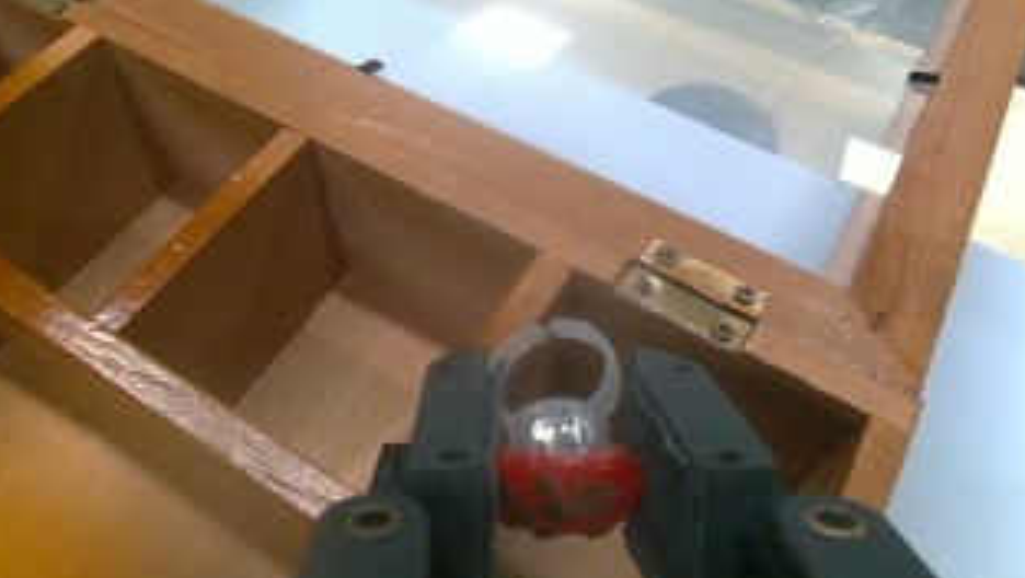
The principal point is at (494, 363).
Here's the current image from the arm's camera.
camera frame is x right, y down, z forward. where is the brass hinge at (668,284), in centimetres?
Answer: [3.2, -1.5, 13.3]
